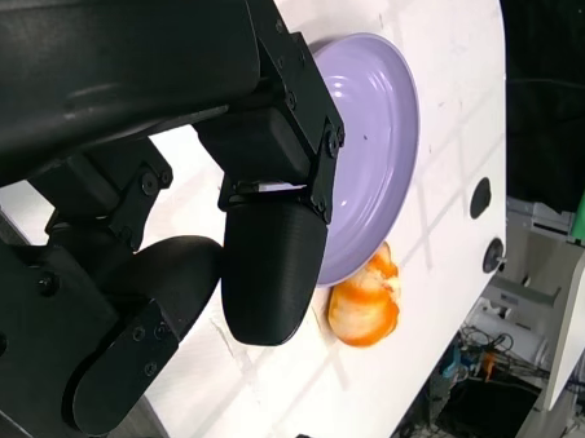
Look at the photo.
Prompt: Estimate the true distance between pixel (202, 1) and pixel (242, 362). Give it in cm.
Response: 36.7 centimeters

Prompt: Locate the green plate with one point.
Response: No green plate in view, so I can't say.

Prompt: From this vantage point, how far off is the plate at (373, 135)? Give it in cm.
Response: 45.6 centimeters

